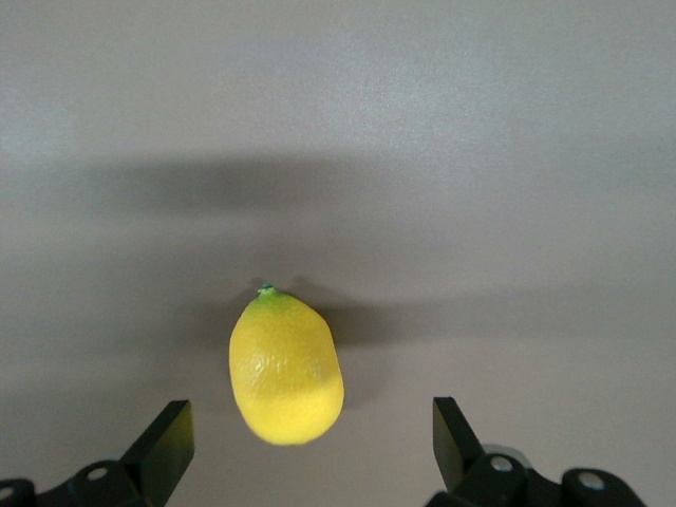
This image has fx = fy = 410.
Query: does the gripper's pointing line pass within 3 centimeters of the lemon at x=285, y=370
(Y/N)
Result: Y.
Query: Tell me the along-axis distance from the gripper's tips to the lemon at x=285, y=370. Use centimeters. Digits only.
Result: 4.3
